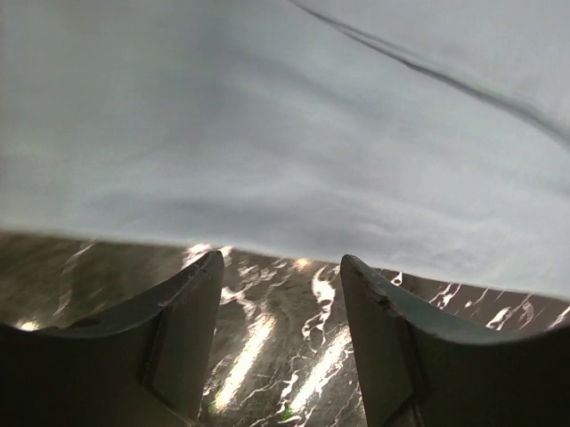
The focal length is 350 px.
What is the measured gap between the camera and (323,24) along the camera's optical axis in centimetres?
16.8

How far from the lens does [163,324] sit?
78 mm

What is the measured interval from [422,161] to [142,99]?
0.168 m

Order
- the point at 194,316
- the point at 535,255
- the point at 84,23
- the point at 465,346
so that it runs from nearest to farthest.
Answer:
the point at 465,346
the point at 194,316
the point at 84,23
the point at 535,255

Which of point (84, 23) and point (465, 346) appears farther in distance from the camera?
point (84, 23)

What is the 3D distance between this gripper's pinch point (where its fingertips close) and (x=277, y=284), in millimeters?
95

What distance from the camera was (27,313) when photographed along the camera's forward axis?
0.197m

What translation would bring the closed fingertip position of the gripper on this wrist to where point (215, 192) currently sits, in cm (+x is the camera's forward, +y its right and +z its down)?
(4.5, -3.7, -3.3)

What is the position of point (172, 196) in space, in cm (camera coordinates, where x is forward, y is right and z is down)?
(18.8, -6.2, -1.1)

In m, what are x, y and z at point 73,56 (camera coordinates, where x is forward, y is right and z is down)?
(0.145, -0.090, -0.068)

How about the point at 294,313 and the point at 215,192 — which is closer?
the point at 215,192

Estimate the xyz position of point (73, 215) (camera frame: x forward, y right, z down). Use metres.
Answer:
(0.178, -0.110, -0.001)

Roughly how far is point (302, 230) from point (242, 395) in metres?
0.164

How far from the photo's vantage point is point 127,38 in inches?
5.81

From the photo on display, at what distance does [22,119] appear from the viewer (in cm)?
15.1

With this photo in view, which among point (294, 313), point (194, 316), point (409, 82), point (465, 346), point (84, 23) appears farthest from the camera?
point (294, 313)

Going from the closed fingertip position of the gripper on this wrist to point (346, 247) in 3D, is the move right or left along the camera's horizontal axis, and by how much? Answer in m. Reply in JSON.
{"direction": "right", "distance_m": 0.043}

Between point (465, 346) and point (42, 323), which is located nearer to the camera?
point (465, 346)

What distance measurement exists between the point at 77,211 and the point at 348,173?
0.496 feet

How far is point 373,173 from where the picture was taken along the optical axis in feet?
0.710

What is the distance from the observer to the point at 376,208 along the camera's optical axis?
231mm

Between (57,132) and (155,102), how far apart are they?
0.151 feet

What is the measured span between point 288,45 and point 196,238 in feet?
0.382

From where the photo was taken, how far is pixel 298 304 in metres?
0.256

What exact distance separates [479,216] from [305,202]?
14.6cm

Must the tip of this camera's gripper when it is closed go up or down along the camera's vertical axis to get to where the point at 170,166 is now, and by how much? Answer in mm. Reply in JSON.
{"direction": "up", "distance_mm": 45}

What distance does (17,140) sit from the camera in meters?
0.155
